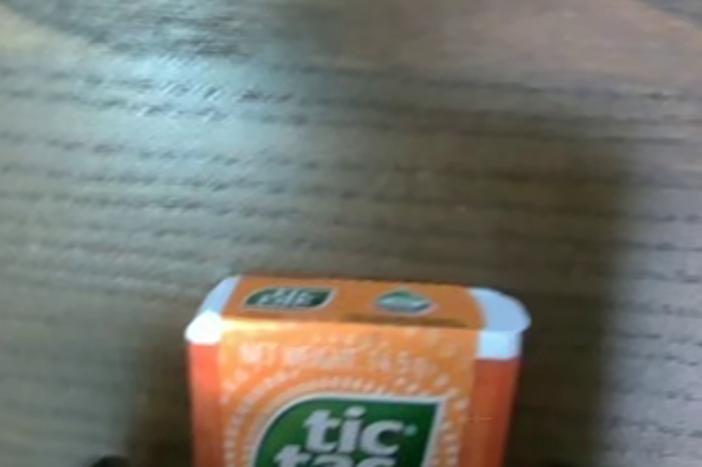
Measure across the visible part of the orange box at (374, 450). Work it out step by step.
True span ~ 3.5 cm
Opposite edges: (194, 450), (503, 450)
Span in the image = 503 - 194 = 309 px
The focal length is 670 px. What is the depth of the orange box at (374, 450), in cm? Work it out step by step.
Depth = focal length * true span / span in the image = 670 * 3.5 / 309 = 7.6 cm
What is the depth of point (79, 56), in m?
0.08
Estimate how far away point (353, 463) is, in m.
0.07
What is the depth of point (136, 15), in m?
0.08
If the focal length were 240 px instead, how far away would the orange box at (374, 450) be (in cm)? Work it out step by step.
Depth = focal length * true span / span in the image = 240 * 3.5 / 309 = 2.7 cm
